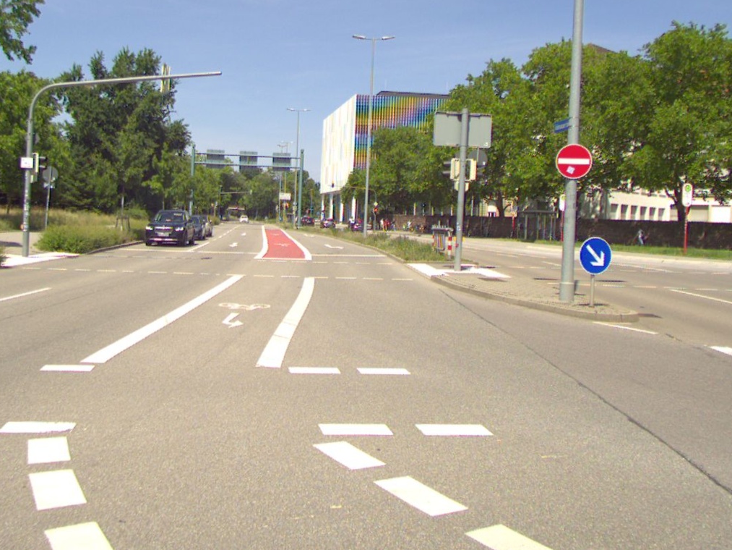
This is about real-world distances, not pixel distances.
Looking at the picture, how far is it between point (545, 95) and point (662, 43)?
11.4 meters

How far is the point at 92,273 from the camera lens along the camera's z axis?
17.0m

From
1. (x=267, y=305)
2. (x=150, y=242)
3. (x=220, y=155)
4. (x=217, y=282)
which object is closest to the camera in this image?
(x=267, y=305)

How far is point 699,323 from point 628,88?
178 ft

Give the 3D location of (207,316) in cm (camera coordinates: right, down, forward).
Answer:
(-235, 60, 1047)

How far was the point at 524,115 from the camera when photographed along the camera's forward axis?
66654 mm

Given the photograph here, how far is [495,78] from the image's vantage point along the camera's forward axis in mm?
78018

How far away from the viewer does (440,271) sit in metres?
20.4

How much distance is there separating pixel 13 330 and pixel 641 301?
11225 millimetres

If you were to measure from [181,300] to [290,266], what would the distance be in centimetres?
897

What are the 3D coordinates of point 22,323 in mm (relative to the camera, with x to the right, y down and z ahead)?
(-4566, 652, 9032)

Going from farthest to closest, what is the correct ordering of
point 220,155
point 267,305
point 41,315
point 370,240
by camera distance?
point 220,155
point 370,240
point 267,305
point 41,315

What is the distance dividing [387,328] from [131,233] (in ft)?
85.1

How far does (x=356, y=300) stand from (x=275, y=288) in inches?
95.5

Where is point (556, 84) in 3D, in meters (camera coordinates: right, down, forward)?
(16.63, -16.43, 66.98)

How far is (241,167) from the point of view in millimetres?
68710

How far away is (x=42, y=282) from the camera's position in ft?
47.0

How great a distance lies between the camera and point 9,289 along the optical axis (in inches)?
509

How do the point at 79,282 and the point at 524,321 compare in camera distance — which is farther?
the point at 79,282

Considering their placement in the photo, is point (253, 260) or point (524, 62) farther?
point (524, 62)

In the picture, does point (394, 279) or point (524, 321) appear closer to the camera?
point (524, 321)

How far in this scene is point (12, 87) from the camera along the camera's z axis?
3350 centimetres

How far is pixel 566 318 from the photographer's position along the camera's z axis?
11780 millimetres
